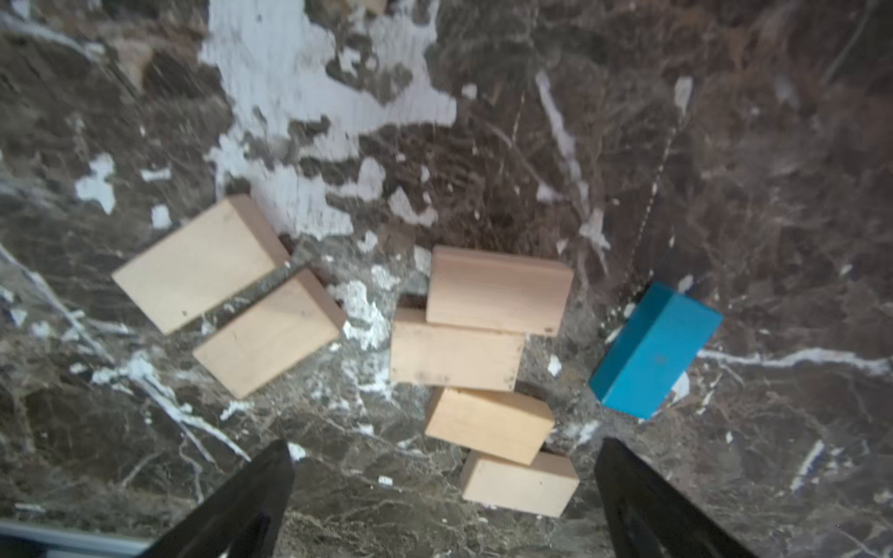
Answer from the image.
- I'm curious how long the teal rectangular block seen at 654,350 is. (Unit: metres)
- 0.060 m
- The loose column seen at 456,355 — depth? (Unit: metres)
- 0.143 m
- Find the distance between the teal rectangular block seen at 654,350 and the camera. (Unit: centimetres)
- 14.5 cm
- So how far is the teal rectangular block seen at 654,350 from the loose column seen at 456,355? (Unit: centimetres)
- 9.2 cm
